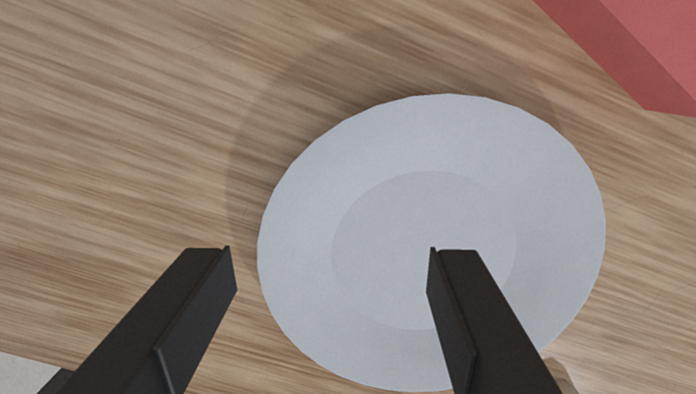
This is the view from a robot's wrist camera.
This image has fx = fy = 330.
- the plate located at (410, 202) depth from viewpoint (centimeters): 24.0
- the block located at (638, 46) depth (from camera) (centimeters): 16.5
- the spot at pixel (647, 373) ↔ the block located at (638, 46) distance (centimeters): 30.8
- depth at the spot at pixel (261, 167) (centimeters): 23.5
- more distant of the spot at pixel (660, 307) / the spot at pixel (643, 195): spot at pixel (660, 307)
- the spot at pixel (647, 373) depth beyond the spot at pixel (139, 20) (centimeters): 10.4
